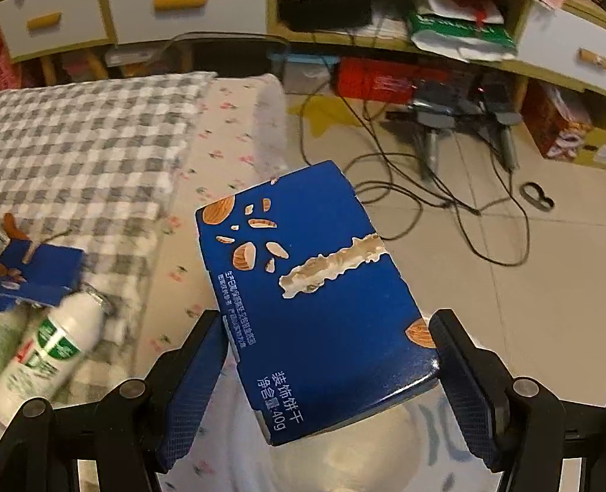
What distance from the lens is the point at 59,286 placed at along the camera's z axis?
0.673 feet

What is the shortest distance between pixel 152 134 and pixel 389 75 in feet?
2.130

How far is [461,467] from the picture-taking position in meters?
0.238

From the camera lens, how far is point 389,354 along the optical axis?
0.103 meters

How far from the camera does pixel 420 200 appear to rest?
69.8cm

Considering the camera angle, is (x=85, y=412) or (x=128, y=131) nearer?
(x=85, y=412)

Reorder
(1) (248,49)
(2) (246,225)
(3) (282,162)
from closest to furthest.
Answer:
(2) (246,225) < (3) (282,162) < (1) (248,49)

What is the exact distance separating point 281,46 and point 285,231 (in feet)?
2.515

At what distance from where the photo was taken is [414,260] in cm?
62.3

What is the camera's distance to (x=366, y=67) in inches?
30.49

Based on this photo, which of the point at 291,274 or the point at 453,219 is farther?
the point at 453,219

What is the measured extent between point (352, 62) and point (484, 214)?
45.5 cm

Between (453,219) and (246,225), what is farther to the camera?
(453,219)

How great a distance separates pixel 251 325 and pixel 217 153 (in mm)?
244

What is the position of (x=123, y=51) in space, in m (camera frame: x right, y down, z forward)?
(-0.444, -0.457, 0.720)

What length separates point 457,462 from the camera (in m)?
0.248

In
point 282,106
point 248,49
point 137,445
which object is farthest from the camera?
point 248,49

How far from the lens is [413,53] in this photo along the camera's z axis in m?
0.769

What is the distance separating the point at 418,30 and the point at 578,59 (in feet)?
1.383

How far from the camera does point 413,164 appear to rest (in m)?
0.752

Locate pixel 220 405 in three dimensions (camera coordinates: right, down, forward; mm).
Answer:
(-51, 97, 206)

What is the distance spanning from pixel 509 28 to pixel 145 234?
824 millimetres

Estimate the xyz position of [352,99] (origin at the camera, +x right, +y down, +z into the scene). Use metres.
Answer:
(0.118, -0.359, 0.844)
